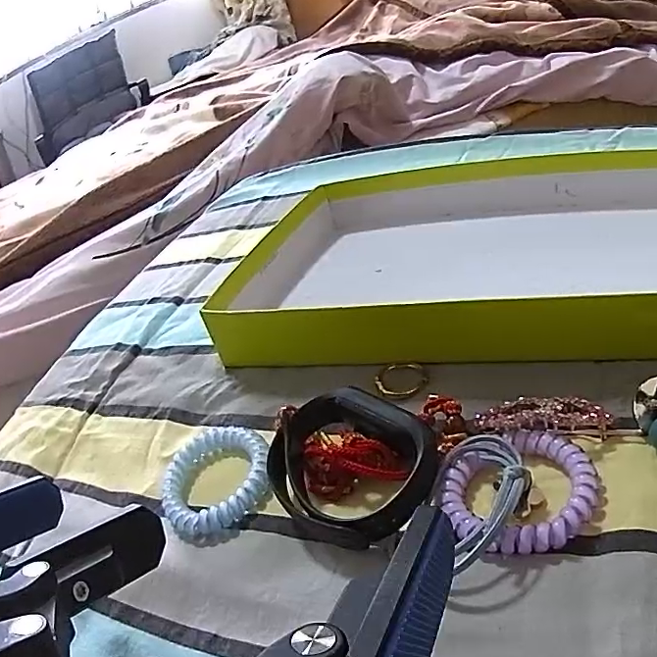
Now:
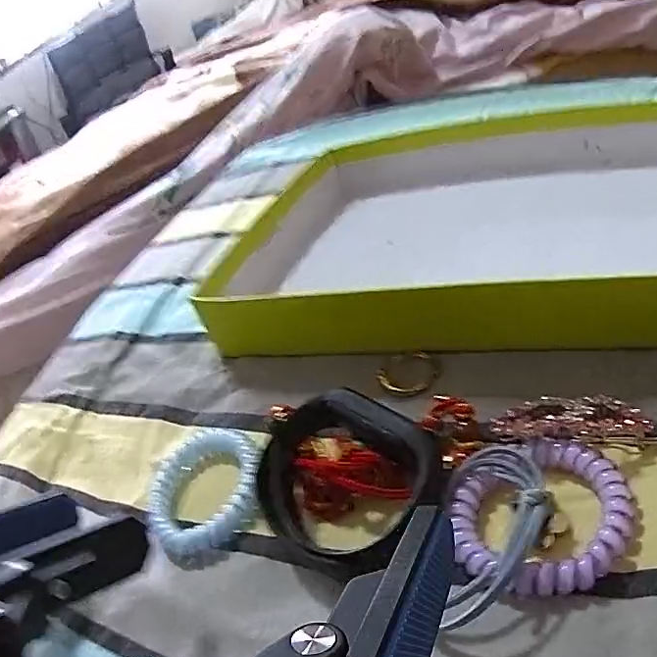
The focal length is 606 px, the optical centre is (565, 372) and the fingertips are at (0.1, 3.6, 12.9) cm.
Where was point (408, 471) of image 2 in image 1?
[406, 457]
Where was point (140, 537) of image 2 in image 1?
[154, 526]
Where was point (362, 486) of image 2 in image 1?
[364, 469]
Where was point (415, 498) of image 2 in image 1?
[412, 478]
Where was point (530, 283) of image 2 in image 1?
[507, 301]
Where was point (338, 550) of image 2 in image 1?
[345, 518]
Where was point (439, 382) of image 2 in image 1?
[428, 387]
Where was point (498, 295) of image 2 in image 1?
[480, 311]
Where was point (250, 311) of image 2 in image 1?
[255, 323]
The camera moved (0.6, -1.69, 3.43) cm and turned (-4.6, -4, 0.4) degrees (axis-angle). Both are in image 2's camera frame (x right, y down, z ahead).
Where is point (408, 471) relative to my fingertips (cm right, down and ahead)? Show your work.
Match in image 1: (406, 457)
Lens distortion: small
Corrected for the turn = (406, 457) rotated by (4.6, 4, -0.4) degrees = (452, 408)
Disparity in y = 408 - 471 = -63 px
Pixels from centre = 408 - 372 = 36 px
Depth = (focal length * move down - pixels from centre * move ahead) / disparity = (606 * (-1.69) - 36 * 3.43) / (-63) = (-1024.14 - 123.48) / (-63) = -1147.62 / (-63) = 18.2 cm
Right of the camera: about -4.8 cm
Down from the camera: about 3.1 cm
Offset = (right, down, depth) - fingertips = (-4.8, 3.1, 18.2) - (0.1, 3.6, 12.9) = (-4.9, -0.5, 5.3) cm
Would closing now pinch that exact spot? no
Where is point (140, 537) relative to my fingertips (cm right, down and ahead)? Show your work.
Match in image 1: (154, 526)
Lens distortion: too large to triangulate
Depth by eye: about 14.0 cm
Right of the camera: about -12.4 cm
Down from the camera: about 4.8 cm
Offset = (right, down, depth) - fingertips = (-12.4, 4.8, 14.0) - (0.1, 3.6, 12.9) = (-12.5, 1.2, 1.1) cm
Would closing now pinch that exact spot? no
